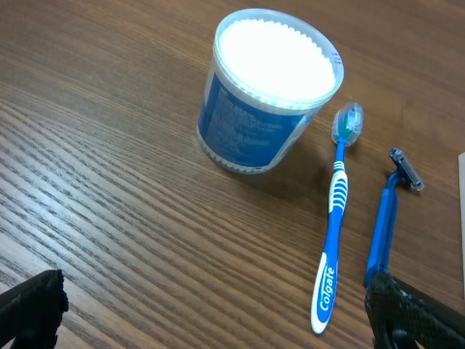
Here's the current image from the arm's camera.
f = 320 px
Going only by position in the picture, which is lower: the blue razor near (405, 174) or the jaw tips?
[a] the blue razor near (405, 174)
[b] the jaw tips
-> [b]
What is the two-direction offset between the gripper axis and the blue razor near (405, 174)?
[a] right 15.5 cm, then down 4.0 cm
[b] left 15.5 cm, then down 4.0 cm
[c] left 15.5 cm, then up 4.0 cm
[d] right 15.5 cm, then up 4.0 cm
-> [a]
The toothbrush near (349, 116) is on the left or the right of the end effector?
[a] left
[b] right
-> [b]
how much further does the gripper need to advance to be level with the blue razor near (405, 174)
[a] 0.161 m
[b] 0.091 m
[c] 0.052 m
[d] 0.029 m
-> [a]
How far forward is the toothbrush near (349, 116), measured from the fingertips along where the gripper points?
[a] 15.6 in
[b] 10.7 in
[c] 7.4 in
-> [c]
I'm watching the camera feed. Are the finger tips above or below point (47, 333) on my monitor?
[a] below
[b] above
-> [b]
